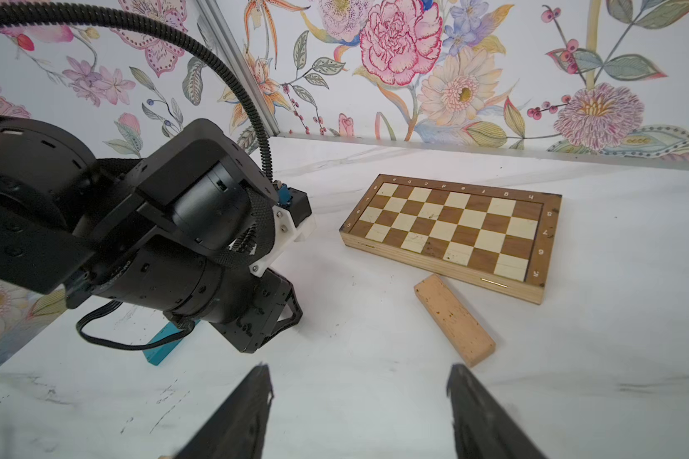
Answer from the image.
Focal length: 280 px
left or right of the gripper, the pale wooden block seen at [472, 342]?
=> right
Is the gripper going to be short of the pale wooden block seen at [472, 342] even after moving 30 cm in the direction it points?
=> nope
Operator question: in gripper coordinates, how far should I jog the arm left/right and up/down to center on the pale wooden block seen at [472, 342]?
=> right 10.4 cm; down 11.5 cm
